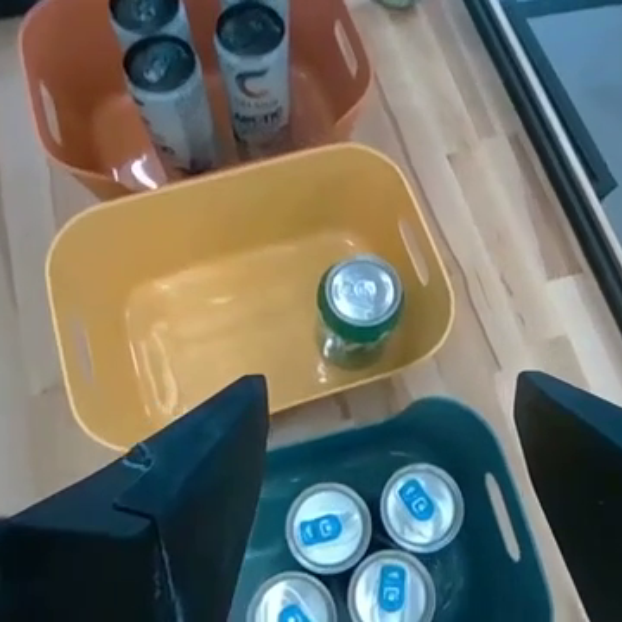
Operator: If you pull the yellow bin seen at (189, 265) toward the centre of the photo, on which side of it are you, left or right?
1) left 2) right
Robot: 2
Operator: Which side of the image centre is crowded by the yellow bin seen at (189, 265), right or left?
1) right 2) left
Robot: 2
